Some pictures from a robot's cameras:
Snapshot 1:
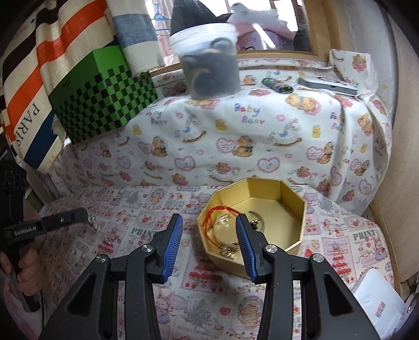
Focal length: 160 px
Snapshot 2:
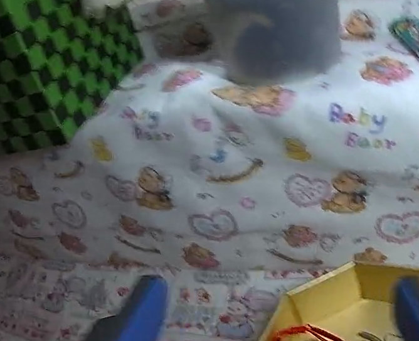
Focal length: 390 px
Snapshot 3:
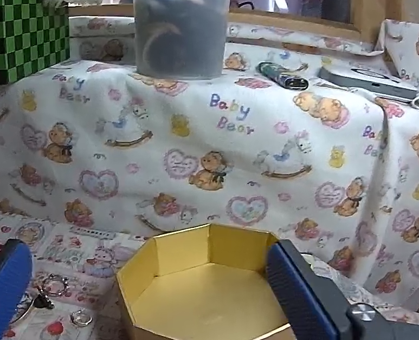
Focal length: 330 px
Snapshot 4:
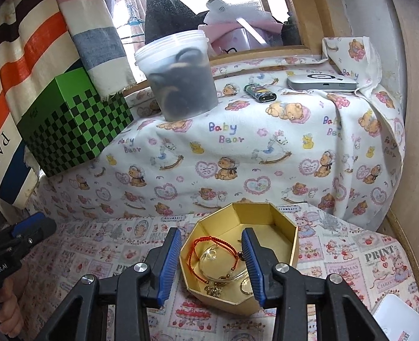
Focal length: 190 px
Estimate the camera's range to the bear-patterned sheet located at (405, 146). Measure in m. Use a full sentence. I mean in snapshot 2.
Along the camera's viewing axis, the bear-patterned sheet located at (405, 146) is 0.190 metres out.

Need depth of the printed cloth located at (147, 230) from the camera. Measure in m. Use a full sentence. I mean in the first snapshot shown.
Along the camera's viewing axis, the printed cloth located at (147, 230) is 0.228 metres out.

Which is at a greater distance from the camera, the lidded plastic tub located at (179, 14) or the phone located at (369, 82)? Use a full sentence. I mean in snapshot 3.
Of the lidded plastic tub located at (179, 14) and the phone located at (369, 82), the more distant from the viewpoint is the phone.

